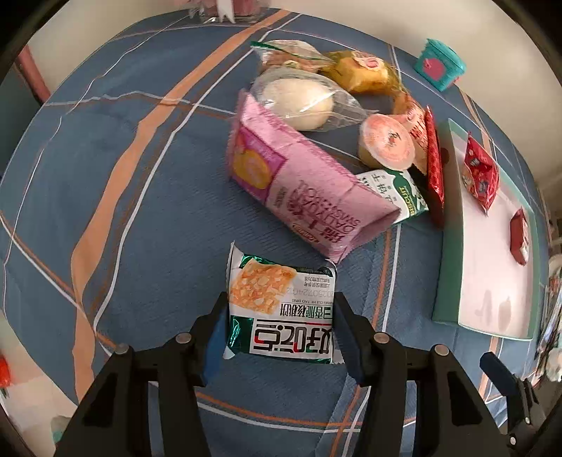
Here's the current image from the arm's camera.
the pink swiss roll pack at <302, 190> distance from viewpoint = 10 cm
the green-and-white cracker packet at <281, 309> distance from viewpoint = 10 cm
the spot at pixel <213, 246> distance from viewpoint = 13 cm
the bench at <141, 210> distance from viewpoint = 13 cm
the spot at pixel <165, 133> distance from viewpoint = 15 cm
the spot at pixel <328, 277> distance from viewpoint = 11 cm
